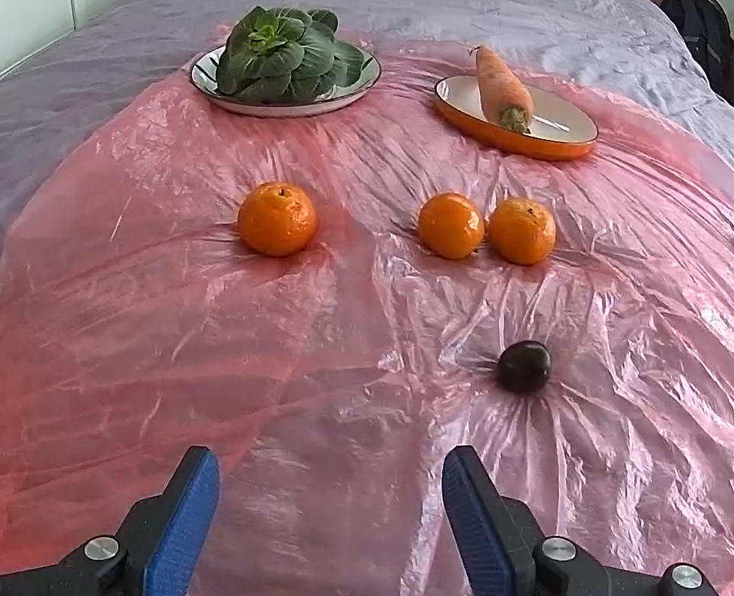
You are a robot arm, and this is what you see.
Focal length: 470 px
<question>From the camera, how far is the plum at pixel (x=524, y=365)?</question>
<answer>Around 21.8 centimetres</answer>
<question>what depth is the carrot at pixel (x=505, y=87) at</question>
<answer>Around 39.5 centimetres</answer>
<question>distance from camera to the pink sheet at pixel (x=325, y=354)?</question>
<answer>Around 21.7 centimetres</answer>
